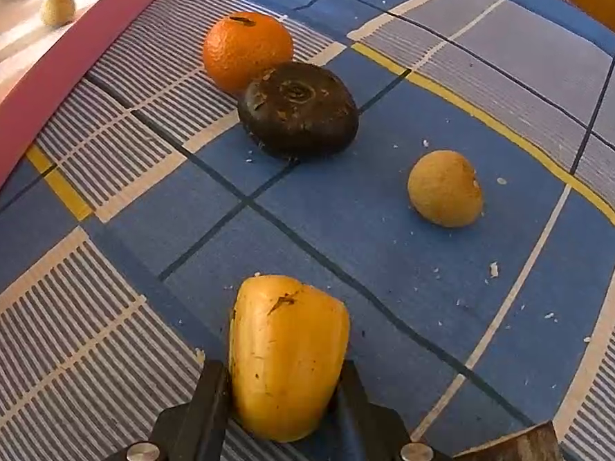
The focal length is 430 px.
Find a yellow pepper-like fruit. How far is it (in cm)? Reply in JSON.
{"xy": [287, 354], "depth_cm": 10.4}
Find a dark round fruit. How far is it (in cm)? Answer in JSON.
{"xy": [298, 109], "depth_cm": 15.0}
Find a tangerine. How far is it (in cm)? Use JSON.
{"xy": [248, 51], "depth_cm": 16.2}
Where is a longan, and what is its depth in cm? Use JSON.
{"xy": [444, 188], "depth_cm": 13.7}
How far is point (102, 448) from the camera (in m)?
0.112
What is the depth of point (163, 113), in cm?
18.1
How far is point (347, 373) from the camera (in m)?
0.113
